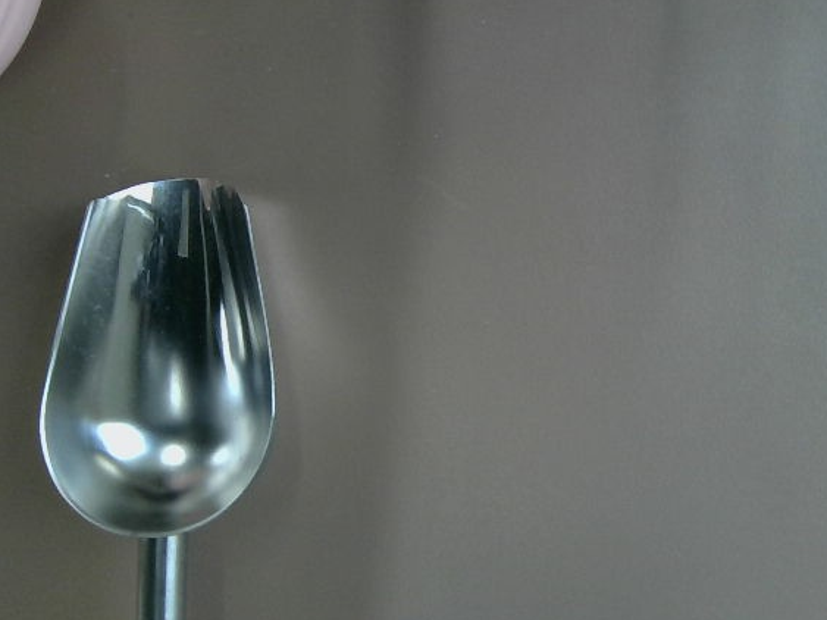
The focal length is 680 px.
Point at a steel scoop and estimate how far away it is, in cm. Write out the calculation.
Position in the image: (162, 393)
Endpoints: (135, 535), (201, 180)
Size in pixels = √((201 - 135)² + (535 - 180)²) = 361 px
True size ≈ 14.7 cm
Distance from the camera = focal length · true size / size in pixels = 680 · 14.7 / 361 = 27.7 cm
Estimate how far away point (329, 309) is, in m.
0.304
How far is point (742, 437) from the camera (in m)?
0.298
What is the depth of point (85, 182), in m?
0.306
